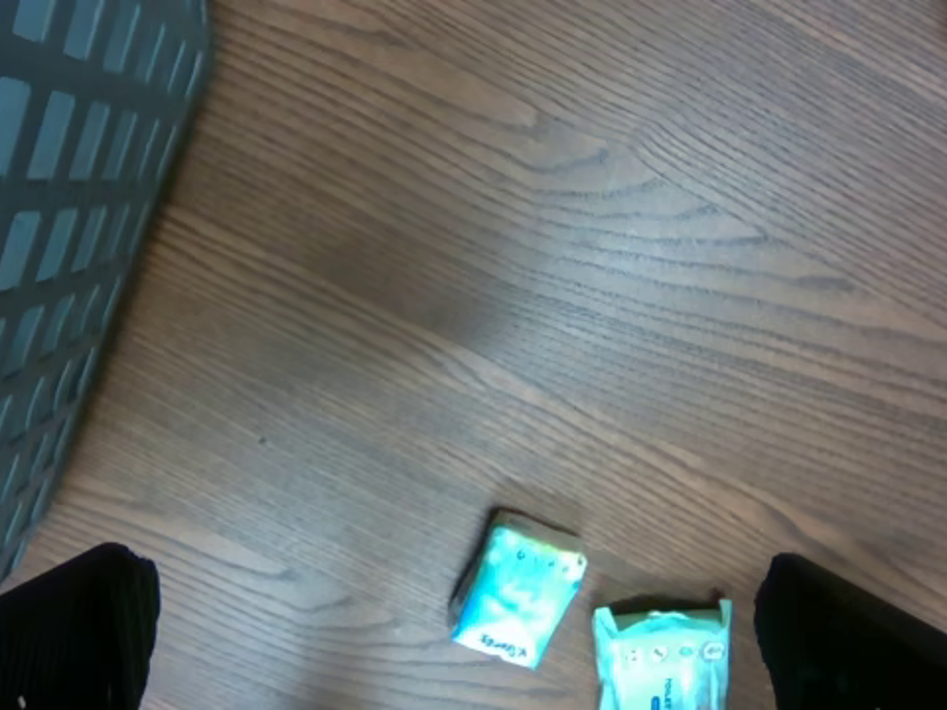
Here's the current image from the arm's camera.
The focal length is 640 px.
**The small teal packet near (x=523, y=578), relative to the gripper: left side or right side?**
right

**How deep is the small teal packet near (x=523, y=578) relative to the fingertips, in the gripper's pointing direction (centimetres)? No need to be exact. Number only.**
18

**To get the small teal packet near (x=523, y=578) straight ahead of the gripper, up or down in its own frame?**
down

